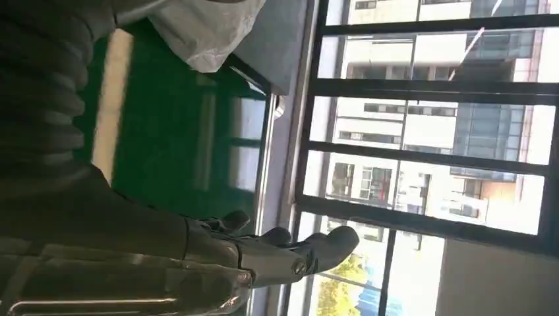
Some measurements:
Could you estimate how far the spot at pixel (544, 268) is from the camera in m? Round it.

1.2 metres

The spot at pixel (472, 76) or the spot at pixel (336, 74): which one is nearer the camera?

The spot at pixel (472, 76)

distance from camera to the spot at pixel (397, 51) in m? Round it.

1.7 metres

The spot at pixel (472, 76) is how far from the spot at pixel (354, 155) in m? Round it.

0.8 metres

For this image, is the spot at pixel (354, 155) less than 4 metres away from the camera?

Yes

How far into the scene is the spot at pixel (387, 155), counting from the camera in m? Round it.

1.7 metres

